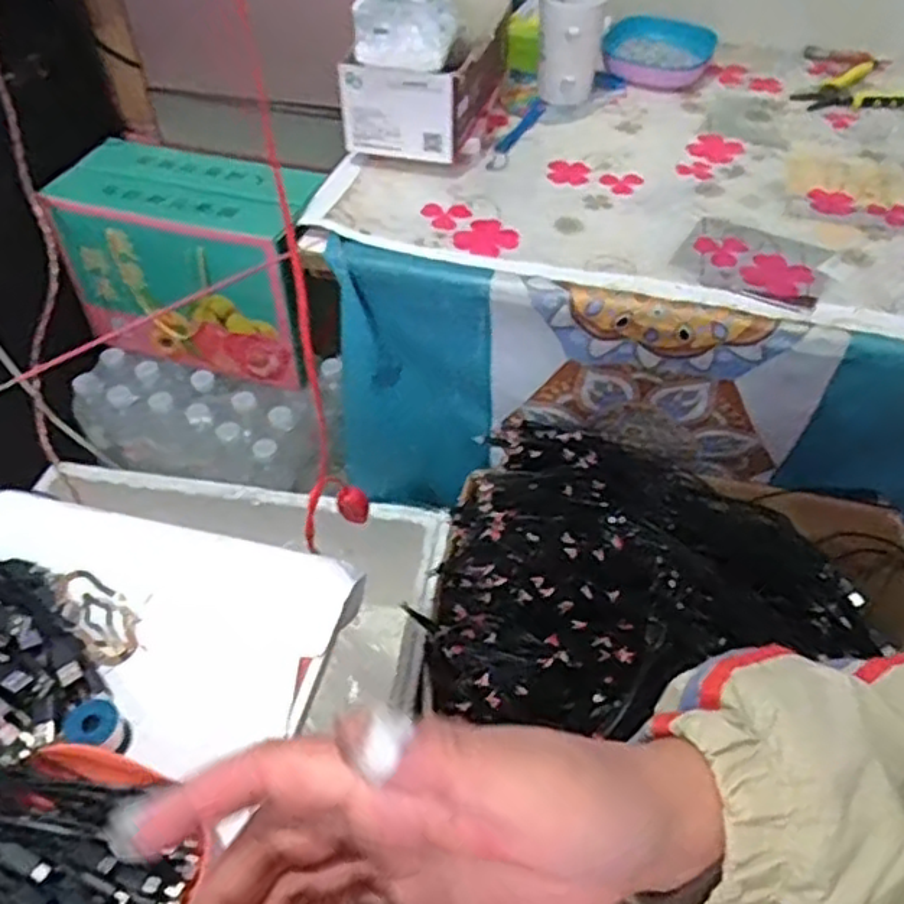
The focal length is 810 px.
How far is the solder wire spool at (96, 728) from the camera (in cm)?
48.1
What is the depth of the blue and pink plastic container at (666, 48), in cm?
105.3
